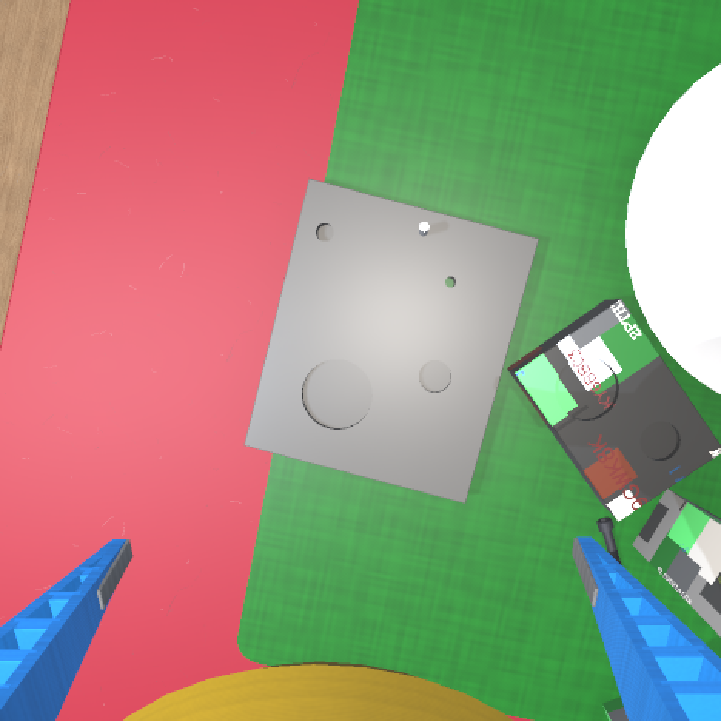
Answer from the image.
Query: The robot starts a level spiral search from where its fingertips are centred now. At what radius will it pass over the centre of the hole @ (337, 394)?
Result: 29 mm
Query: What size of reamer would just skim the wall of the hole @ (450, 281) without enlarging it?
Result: 6 mm
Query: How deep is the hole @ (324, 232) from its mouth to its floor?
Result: 9 mm
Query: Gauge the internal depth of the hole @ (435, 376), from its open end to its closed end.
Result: 4 mm
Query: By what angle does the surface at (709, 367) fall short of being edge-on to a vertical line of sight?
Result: 66 deg
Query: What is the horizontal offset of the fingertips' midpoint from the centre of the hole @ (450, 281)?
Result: 83 mm
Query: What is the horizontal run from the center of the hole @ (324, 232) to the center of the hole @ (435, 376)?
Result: 104 mm
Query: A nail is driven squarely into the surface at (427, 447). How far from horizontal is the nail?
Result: 90 deg
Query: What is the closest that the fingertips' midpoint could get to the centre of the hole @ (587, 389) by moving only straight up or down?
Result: 115 mm
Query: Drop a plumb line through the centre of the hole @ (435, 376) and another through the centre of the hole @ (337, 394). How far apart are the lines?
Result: 58 mm
